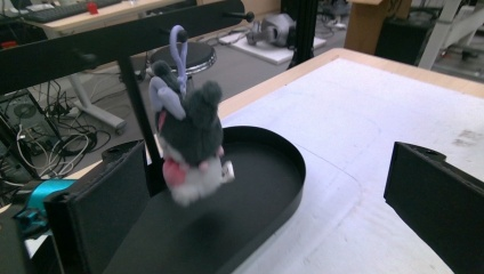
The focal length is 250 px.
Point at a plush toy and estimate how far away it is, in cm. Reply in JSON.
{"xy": [188, 127], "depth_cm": 21.9}
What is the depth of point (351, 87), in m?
0.484
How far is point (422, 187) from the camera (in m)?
0.078
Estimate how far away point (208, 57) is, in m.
1.148
